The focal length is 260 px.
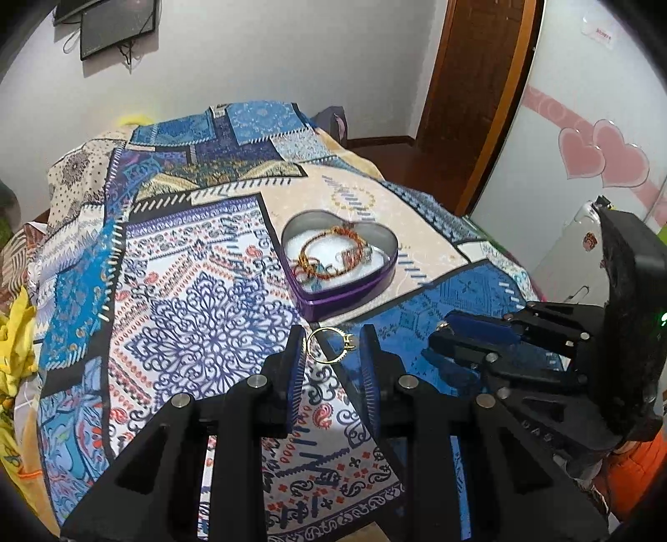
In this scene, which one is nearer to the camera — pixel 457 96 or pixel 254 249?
pixel 254 249

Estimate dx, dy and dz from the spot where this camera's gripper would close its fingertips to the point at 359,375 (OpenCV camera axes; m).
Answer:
(0.018, 0.040, 0.038)

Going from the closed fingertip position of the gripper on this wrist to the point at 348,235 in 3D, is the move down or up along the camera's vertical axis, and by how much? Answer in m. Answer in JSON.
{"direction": "up", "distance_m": 0.065}

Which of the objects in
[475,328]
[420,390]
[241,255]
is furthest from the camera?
[241,255]

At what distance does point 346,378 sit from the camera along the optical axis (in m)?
0.17

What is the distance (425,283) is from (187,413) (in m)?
0.21

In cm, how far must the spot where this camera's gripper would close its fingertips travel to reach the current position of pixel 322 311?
6.2

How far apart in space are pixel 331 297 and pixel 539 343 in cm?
15.6

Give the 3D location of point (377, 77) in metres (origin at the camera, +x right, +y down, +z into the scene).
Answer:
(0.303, -1.348, 1.417)

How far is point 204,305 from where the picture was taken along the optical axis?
0.648 ft

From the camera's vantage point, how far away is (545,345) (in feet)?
0.41

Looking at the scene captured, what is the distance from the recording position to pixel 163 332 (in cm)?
16.7

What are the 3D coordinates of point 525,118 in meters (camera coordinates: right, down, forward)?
(0.798, -0.625, 0.699)

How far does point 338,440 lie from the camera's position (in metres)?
0.14

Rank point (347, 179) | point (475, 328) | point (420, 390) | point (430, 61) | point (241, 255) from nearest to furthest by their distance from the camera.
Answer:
point (420, 390)
point (475, 328)
point (241, 255)
point (347, 179)
point (430, 61)

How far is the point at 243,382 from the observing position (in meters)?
0.08

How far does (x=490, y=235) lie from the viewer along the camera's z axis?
3.644 ft

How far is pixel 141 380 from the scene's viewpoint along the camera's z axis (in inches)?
5.02

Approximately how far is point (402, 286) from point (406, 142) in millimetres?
2232

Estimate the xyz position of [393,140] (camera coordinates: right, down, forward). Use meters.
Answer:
(0.506, -1.097, 1.952)

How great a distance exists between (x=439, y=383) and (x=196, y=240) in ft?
0.85

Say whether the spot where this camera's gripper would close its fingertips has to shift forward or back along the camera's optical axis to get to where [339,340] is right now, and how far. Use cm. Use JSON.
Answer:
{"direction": "forward", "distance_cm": 5.7}

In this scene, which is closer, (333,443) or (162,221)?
(333,443)

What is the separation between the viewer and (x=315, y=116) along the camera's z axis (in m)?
1.35

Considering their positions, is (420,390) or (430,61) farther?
(430,61)

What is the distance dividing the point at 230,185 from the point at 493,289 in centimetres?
32.1

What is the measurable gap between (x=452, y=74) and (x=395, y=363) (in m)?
2.12
